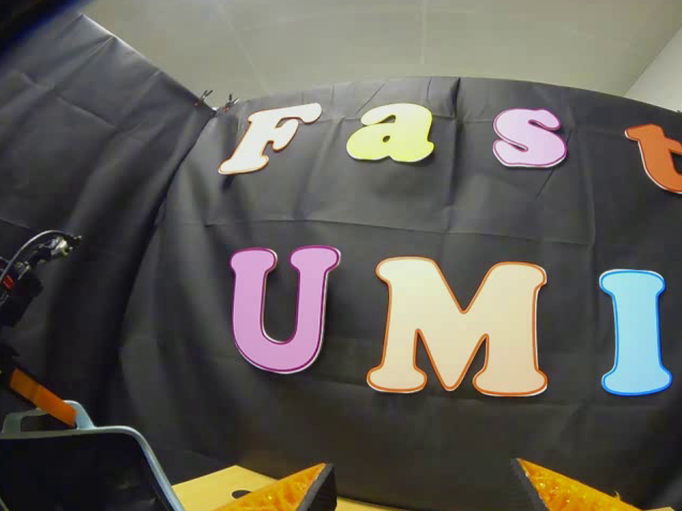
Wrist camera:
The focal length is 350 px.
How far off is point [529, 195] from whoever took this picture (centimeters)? About 70.0 cm.
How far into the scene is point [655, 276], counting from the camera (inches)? It's roughly 19.8 in from the lens.
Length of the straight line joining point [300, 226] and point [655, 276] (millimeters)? It's about 830 mm.
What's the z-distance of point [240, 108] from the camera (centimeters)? Looks like 119.0 cm.
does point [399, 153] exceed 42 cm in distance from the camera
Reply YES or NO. YES
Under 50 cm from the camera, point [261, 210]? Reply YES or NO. NO
